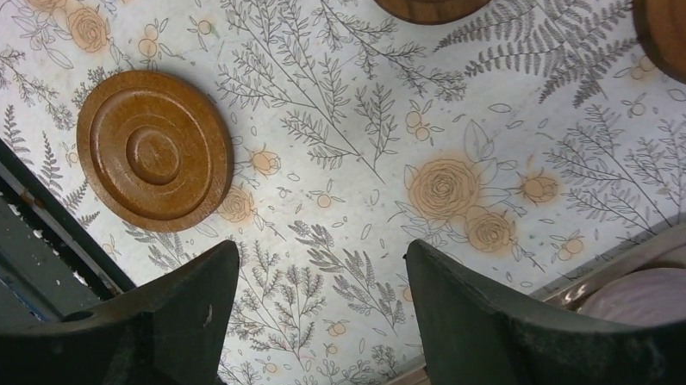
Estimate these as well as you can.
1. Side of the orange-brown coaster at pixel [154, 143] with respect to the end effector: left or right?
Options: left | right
left
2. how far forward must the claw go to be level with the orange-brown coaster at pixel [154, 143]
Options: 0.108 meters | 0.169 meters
0.108 meters
